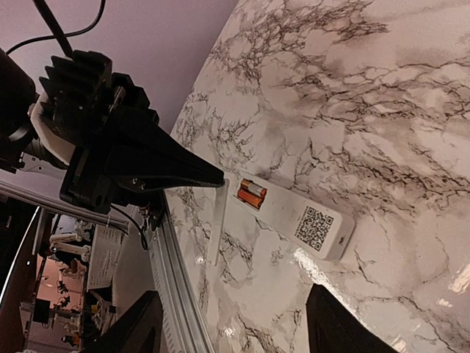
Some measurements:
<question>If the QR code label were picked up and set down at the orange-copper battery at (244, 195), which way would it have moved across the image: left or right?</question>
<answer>left</answer>
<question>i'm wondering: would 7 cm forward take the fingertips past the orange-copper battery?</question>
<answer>no</answer>
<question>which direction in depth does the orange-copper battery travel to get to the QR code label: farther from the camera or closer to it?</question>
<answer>closer</answer>
